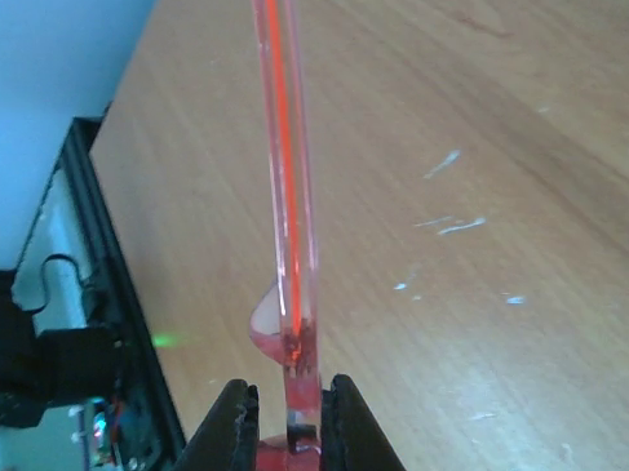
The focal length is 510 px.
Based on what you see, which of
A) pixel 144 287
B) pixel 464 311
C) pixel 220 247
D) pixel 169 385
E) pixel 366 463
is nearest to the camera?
pixel 366 463

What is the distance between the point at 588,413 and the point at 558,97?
0.12m

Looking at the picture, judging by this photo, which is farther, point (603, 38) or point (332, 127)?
point (332, 127)

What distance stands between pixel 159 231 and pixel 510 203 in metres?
0.29

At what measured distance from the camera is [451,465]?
218 mm

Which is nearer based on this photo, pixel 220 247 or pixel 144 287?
pixel 220 247

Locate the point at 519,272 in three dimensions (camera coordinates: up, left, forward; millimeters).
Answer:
(-14, -80, 203)

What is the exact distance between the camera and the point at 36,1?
1.509ft

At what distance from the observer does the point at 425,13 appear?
9.47 inches

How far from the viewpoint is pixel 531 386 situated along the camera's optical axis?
197 mm

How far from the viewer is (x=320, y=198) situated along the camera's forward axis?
0.927 feet

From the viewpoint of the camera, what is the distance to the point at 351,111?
27.0cm

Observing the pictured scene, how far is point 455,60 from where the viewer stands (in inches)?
8.98

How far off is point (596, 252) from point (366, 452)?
0.499 ft

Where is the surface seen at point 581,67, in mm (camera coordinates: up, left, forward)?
(62, -99, 191)

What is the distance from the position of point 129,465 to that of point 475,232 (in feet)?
1.11

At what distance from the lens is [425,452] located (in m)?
0.23
